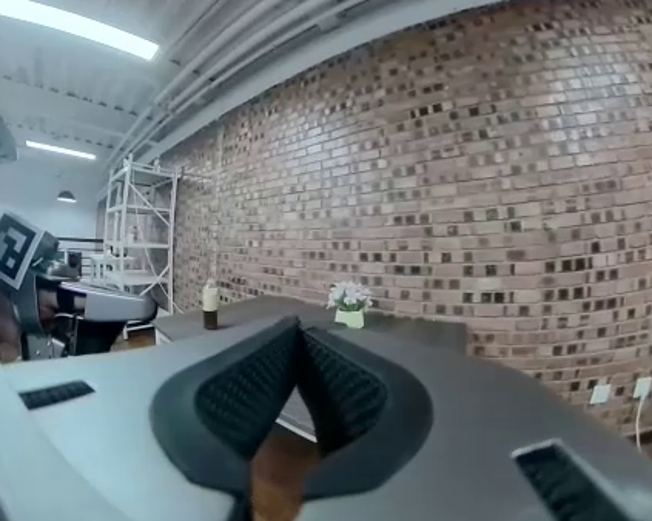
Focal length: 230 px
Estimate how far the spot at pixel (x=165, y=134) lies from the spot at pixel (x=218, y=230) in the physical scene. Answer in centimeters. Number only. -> 212.7
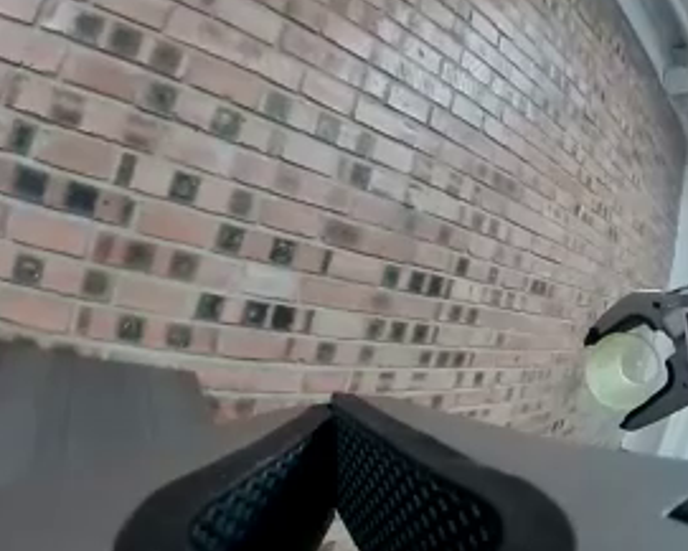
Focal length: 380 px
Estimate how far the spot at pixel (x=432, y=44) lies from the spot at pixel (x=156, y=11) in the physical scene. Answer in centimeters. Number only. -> 57.4
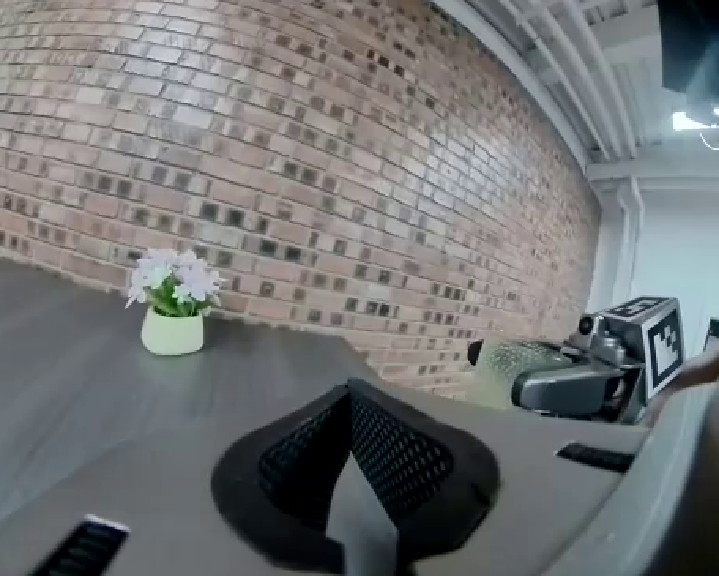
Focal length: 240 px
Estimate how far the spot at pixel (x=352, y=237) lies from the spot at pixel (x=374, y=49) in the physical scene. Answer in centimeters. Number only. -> 72.1
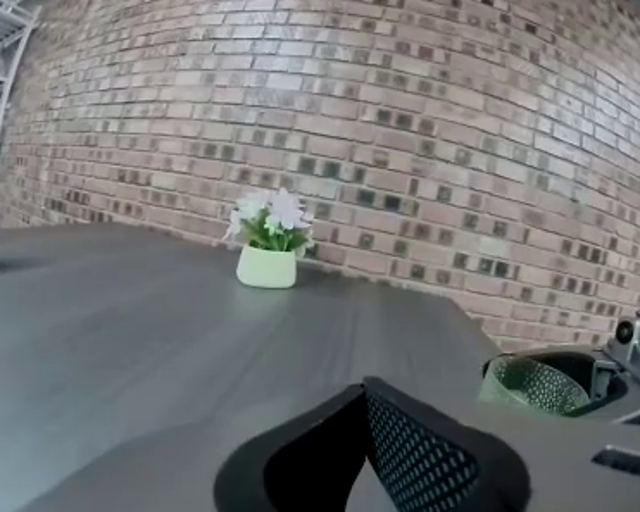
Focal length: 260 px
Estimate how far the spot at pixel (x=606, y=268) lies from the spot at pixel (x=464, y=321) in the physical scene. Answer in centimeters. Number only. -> 66.7
